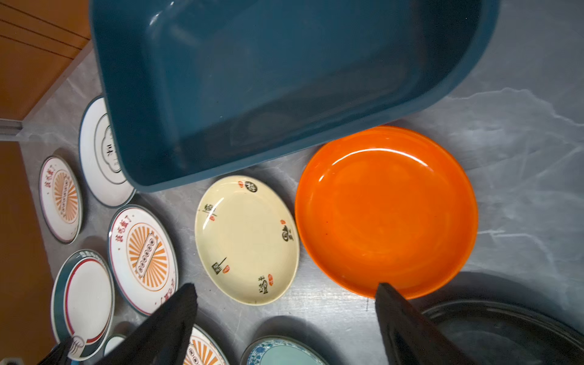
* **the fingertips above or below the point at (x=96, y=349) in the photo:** above
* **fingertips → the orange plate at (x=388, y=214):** 14 centimeters
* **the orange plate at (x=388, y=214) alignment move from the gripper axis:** right 10 centimeters / down 3 centimeters
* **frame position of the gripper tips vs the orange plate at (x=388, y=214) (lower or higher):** lower
